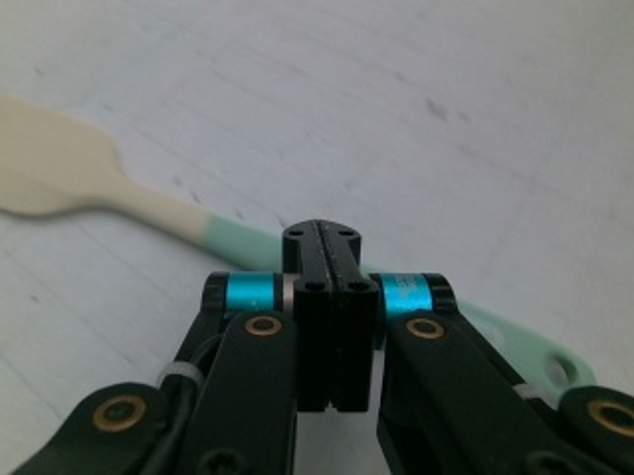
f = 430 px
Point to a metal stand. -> Not in this picture.
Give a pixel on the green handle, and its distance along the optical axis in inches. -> [246, 242], 5.0 inches
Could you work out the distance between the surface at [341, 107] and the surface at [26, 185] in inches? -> 4.5
